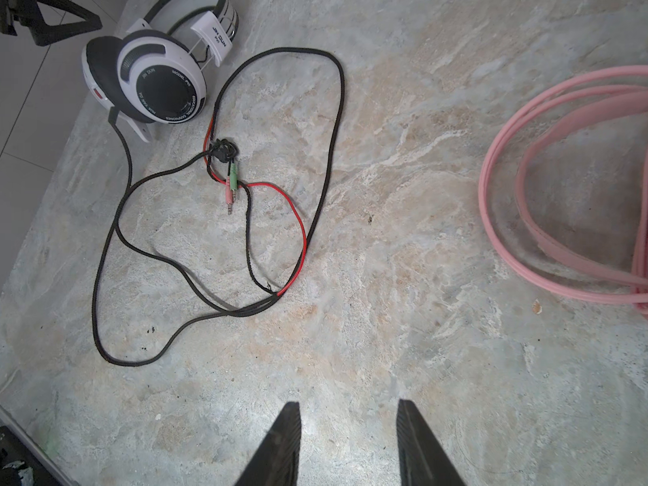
What's the approach-axis offset to the white-and-black headset at pixel 143,76 from the fingertips?
The white-and-black headset at pixel 143,76 is 329 mm ahead.
Relative to my fingertips, how far to the side is the white-and-black headset at pixel 143,76?
Best guess: 240 mm to the left.
Up or down, and how much, to bring the fingers in line with the white-and-black headset at pixel 143,76 in the wrist camera picture?
Nudge it 126 mm up.
